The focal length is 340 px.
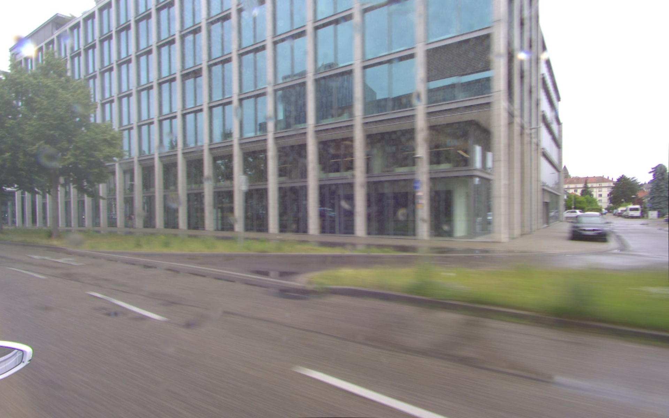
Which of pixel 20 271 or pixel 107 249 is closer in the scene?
pixel 20 271

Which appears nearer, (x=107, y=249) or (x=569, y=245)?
(x=107, y=249)

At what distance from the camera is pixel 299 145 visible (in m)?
27.0

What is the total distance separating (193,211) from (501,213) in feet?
101

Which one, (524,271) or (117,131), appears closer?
(524,271)

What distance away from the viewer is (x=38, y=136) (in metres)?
18.8

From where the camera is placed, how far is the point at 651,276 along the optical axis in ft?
21.4

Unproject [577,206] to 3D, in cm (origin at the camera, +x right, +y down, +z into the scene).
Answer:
(5050, -185, 7130)

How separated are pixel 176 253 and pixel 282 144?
585 inches

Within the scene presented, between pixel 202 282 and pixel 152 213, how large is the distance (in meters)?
37.7

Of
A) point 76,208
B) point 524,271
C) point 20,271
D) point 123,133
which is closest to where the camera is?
point 524,271

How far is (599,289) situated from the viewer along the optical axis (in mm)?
5246

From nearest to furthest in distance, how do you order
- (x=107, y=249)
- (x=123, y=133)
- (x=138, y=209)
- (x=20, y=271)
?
(x=20, y=271)
(x=107, y=249)
(x=123, y=133)
(x=138, y=209)

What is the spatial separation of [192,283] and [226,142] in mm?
22710

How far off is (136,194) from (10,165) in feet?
37.8

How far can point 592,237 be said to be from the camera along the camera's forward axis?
62.1 ft

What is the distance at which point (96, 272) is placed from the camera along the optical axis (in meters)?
9.22

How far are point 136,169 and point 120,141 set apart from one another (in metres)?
16.6

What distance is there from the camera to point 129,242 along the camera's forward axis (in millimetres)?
17132

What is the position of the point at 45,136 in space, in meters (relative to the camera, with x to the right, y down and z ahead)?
(-15.83, -4.14, 18.73)

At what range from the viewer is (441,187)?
22728 mm

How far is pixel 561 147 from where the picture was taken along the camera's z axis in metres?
54.0

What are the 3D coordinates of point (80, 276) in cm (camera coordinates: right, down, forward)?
(-640, 148, 860)
